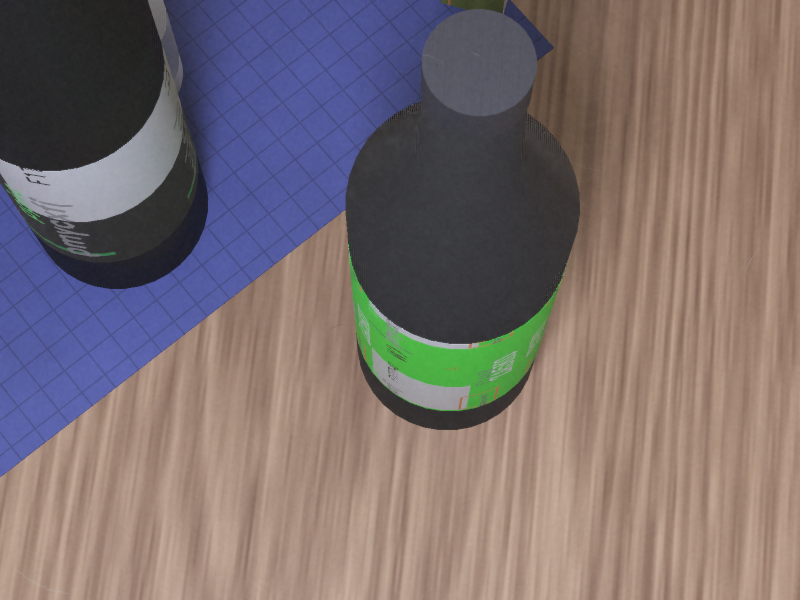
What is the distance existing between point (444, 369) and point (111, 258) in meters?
0.160

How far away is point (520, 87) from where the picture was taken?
0.450 metres

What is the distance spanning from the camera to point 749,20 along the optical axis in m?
0.782

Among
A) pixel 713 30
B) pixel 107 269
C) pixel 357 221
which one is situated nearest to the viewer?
pixel 357 221

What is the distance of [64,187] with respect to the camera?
61.9 centimetres

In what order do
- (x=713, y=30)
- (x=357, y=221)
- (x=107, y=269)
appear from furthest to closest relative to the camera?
(x=713, y=30) → (x=107, y=269) → (x=357, y=221)

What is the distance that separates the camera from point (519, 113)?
459 mm

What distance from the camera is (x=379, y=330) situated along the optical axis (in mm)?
616

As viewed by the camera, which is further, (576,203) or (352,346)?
(352,346)

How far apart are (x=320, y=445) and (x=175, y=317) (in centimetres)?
8.3

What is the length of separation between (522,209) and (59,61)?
0.154 m

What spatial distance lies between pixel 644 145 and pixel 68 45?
1.004 feet

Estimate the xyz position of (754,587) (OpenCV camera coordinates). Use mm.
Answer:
(146, 118, 715)

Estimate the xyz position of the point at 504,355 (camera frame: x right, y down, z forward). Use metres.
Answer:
(0.037, 0.020, 0.620)

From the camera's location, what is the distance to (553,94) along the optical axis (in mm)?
773

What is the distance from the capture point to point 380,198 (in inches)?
21.15

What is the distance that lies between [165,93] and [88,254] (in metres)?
0.105

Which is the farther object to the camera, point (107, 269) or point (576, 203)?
point (107, 269)

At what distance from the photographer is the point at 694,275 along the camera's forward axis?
0.751 m

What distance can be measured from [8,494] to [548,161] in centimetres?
30.7

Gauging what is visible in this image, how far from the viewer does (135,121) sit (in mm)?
598

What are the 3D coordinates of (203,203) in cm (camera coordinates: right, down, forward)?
(-8.4, -4.1, 74.1)
